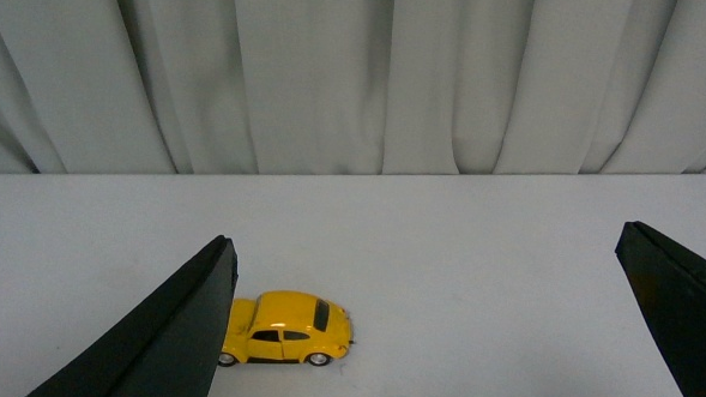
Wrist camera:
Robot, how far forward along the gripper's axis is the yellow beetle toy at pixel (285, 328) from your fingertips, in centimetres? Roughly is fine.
15
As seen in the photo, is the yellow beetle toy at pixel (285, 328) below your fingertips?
yes
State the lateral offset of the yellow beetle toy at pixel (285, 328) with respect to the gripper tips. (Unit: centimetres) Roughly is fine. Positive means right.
-7
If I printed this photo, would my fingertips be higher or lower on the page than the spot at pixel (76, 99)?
lower
